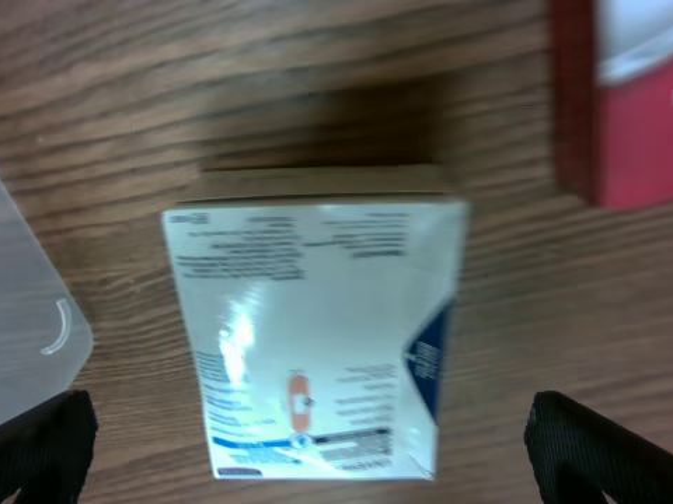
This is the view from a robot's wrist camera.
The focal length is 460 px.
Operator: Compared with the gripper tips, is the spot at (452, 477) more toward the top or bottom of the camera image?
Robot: Bottom.
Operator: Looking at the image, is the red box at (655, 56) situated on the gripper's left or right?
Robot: Right.
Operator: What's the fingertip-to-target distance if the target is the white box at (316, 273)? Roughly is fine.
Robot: 4 cm.
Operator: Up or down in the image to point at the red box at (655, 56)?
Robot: Up.
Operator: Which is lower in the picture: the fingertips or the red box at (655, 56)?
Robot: The fingertips.
